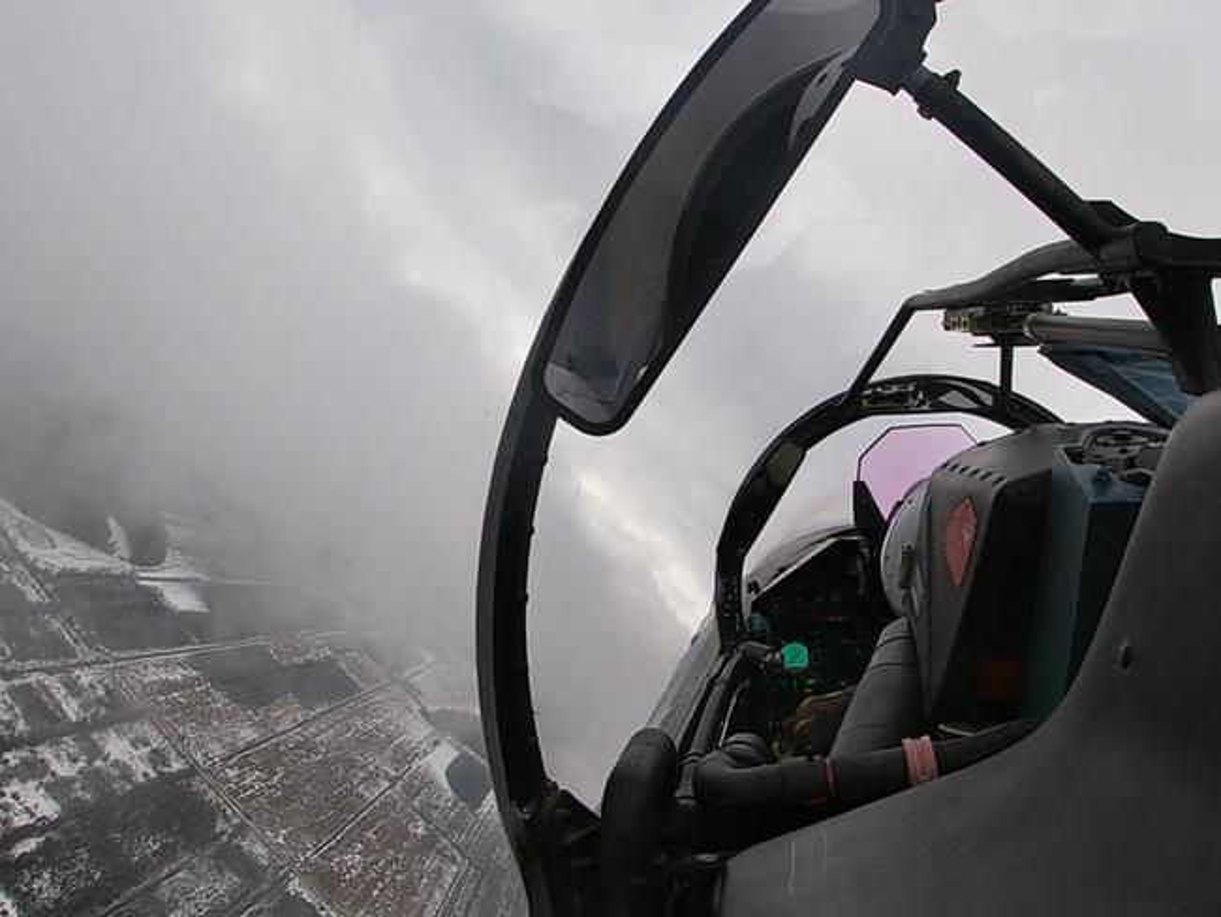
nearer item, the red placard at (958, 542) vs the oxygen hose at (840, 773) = the oxygen hose
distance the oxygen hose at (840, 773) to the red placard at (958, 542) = 39.4 centimeters
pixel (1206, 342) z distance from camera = 103.9 centimeters
